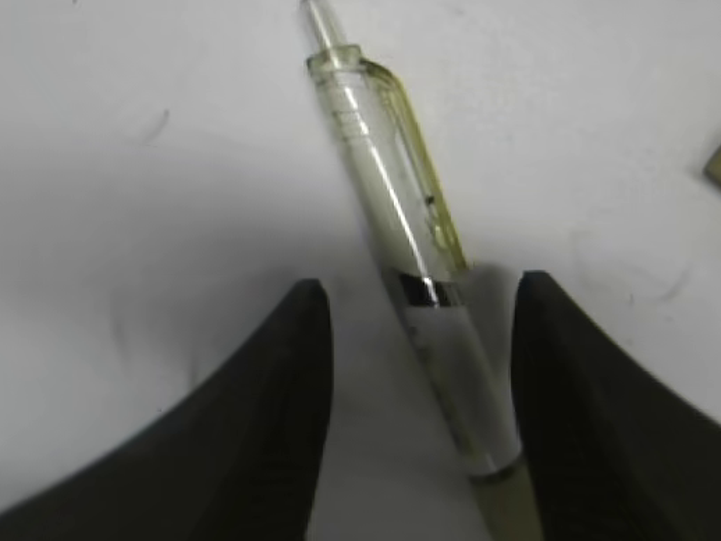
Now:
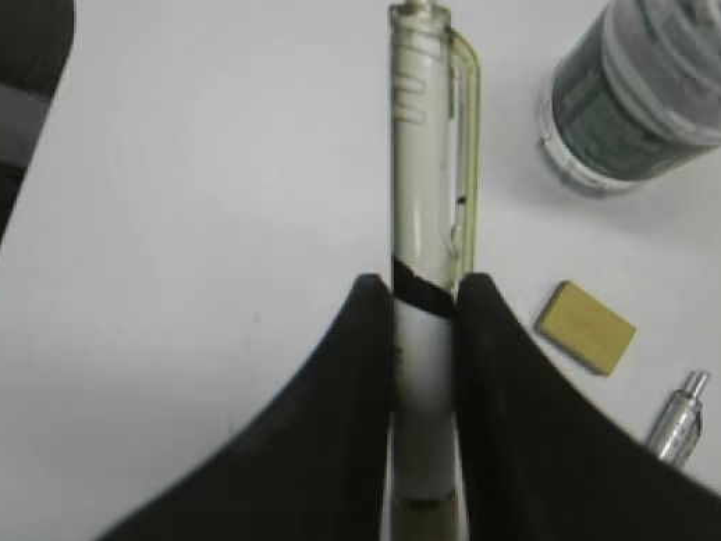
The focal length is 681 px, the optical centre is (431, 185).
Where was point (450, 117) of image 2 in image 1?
moved
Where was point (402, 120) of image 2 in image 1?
moved
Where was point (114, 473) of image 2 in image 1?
out of view
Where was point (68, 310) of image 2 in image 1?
out of view
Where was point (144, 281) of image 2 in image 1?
out of view
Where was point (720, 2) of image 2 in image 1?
out of view
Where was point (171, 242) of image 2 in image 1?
out of view
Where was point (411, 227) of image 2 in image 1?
moved
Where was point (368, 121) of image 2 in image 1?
out of view
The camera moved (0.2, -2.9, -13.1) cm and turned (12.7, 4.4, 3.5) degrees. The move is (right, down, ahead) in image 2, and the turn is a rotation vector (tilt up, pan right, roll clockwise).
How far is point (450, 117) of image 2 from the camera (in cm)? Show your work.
In image 1: it moved, so can't triangulate
Estimated depth ≈ 11.1 cm
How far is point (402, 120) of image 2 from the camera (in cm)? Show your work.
In image 1: it moved, so can't triangulate
Estimated depth ≈ 10.8 cm
